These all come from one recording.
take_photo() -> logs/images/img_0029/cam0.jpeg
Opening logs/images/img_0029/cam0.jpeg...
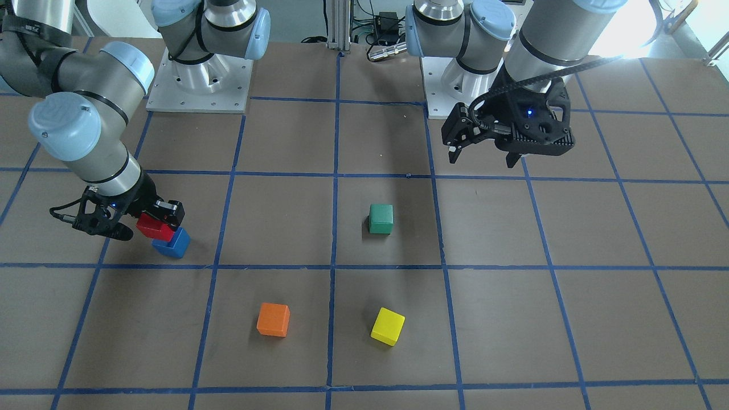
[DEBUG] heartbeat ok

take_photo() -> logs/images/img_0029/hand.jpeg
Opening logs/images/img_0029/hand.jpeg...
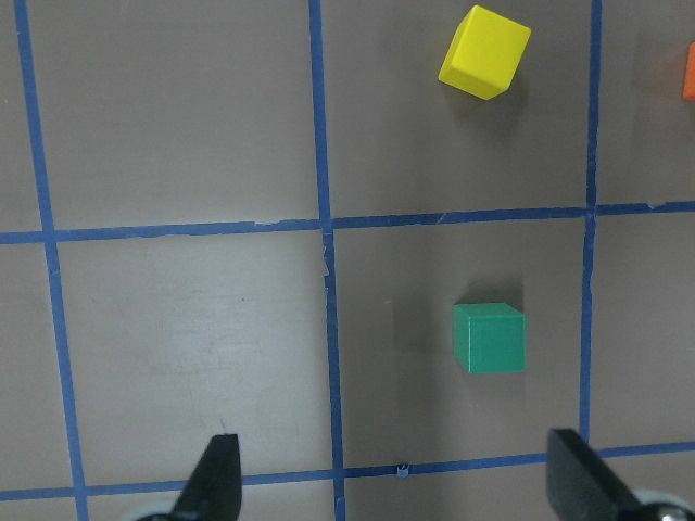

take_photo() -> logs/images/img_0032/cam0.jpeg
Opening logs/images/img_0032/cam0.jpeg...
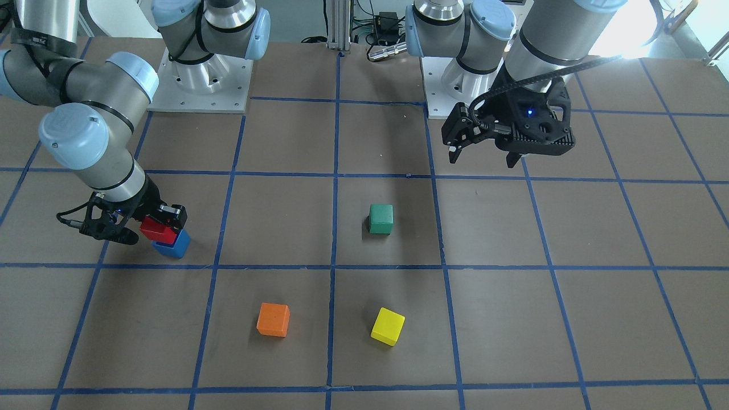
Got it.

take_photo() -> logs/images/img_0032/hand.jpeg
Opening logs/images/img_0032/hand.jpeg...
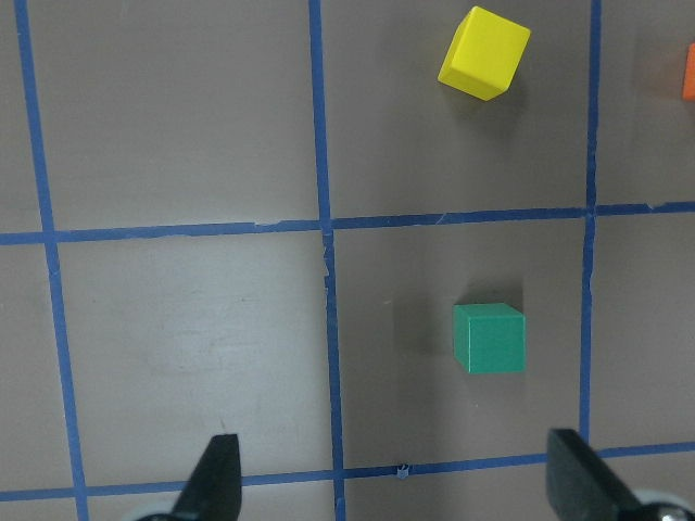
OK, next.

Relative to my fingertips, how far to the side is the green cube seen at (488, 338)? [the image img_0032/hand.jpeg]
9.9 cm to the right, more or less.

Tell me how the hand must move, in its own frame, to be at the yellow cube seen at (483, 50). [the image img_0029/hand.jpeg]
8.8 cm to the right, 19.3 cm up and 24.9 cm forward.

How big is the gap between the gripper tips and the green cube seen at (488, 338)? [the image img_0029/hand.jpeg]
Looks like 27.5 cm.

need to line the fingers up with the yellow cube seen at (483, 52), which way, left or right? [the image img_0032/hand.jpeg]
Right, as far as I can tell.

